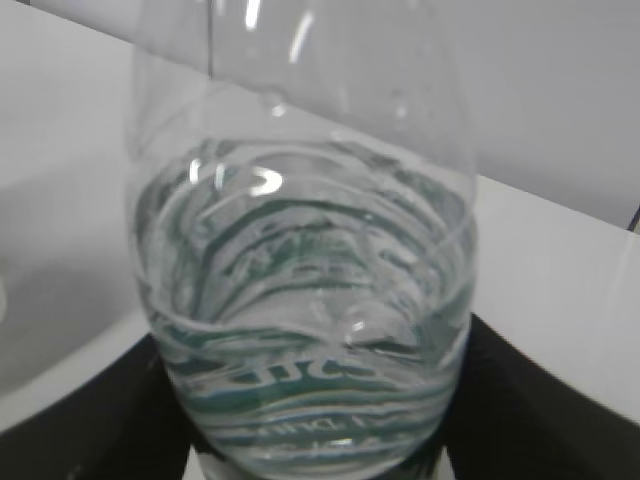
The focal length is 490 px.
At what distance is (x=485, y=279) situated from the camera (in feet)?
0.943

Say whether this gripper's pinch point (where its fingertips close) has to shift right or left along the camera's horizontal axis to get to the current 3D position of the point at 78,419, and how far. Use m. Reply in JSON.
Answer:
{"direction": "left", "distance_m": 0.034}

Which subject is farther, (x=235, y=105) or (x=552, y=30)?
(x=235, y=105)

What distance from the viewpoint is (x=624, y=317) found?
271 mm

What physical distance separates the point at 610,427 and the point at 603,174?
31.9 centimetres

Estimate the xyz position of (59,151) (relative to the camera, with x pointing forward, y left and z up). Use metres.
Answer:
(0.364, 0.193, 0.052)

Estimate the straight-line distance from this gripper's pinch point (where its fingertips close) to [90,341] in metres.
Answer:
0.158

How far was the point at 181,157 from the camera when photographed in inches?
13.64

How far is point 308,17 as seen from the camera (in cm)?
38.1

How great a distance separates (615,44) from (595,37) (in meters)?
0.012

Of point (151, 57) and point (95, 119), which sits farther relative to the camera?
point (151, 57)

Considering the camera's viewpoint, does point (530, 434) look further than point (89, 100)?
No

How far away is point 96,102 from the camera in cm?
43.3

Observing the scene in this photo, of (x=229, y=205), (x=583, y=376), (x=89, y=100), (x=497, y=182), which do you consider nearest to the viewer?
(x=583, y=376)

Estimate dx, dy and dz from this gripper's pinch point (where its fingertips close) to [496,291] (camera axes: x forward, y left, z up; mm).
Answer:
(159, -100, -14)

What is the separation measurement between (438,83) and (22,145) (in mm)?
311

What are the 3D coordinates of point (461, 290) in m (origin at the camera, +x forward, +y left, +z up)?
(0.270, -0.076, -0.038)

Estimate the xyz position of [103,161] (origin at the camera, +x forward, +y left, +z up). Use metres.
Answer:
(0.358, 0.159, 0.044)

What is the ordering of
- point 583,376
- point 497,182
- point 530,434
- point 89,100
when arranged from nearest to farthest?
point 530,434
point 583,376
point 497,182
point 89,100

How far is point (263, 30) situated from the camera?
0.402 m

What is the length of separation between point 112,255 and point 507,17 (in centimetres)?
29.1

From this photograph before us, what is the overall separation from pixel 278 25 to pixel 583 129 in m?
0.239

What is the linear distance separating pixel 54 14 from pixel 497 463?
2.453ft

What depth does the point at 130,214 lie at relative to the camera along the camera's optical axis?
0.990 ft

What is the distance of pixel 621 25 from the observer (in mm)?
293

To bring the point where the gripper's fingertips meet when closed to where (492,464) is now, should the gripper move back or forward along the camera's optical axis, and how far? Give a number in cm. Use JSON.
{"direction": "back", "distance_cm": 3.8}

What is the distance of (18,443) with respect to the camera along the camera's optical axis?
0.065 metres
